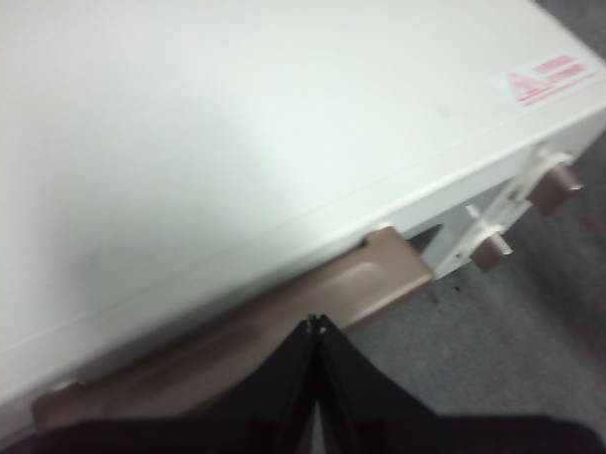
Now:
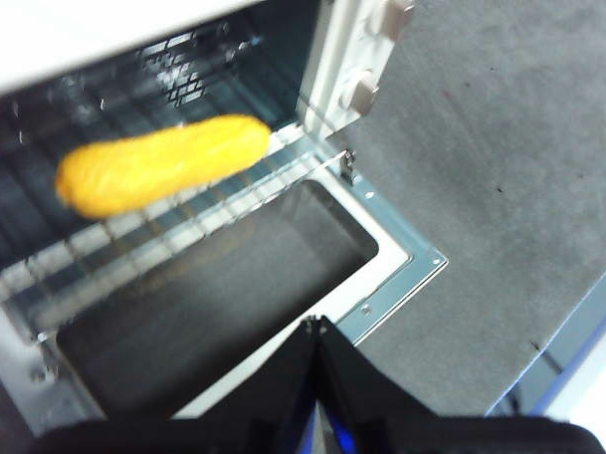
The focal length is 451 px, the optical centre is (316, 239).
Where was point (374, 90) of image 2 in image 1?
[506, 252]
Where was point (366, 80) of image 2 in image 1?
[497, 237]
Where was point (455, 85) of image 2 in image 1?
[598, 211]
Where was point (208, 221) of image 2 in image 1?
hidden
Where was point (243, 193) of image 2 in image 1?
hidden
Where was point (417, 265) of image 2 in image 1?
out of view
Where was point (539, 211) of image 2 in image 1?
out of view
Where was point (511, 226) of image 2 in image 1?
out of view
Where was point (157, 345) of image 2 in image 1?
out of view
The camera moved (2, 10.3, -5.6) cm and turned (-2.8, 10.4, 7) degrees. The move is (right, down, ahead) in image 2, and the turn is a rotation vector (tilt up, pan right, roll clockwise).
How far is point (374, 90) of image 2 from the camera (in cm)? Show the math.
In image 1: (506, 252)
Lens distortion: small
Corrected for the turn = (506, 252) rotated by (2.8, -10.4, -7) degrees = (415, 213)
Disparity in y = 213 - 90 = 123 px
Pixels from centre = 213 - 239 = -26 px
Depth = (focal length * move down - pixels from centre * move ahead) / disparity = (451 * 10.3 - (-26) * (-5.6)) / 123 = (4645.3 - 145.6) / 123 = 4499.7 / 123 = 36.6 cm
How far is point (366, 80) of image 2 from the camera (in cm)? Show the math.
In image 1: (497, 237)
Lens distortion: small
Corrected for the turn = (497, 237) rotated by (2.8, -10.4, -7) degrees = (405, 200)
Disparity in y = 200 - 80 = 120 px
Pixels from centre = 200 - 239 = -39 px
Depth = (focal length * move down - pixels from centre * move ahead) / disparity = (451 * 10.3 - (-39) * (-5.6)) / 120 = (4645.3 - 218.4) / 120 = 4426.9 / 120 = 36.9 cm
